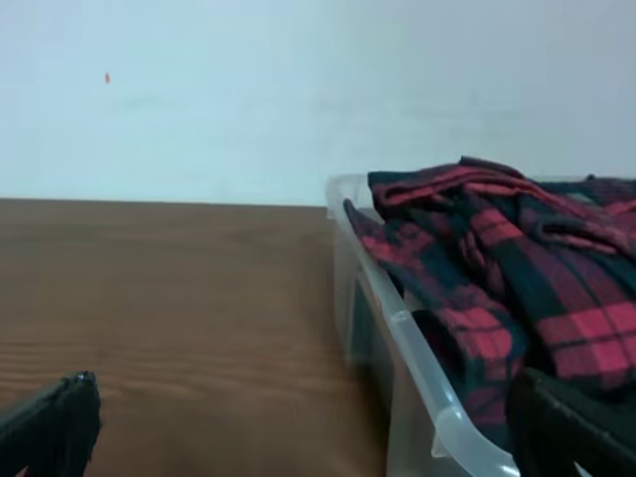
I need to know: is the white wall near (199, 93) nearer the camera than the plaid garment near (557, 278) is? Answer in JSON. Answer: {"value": false}
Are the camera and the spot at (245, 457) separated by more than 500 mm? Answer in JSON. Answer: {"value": false}
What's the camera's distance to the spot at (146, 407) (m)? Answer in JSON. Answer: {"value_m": 0.308}
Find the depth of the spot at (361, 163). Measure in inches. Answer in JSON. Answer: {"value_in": 24.0}
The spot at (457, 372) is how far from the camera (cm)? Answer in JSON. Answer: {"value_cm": 18.4}
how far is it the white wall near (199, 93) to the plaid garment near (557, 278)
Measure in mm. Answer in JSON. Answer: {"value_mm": 471}
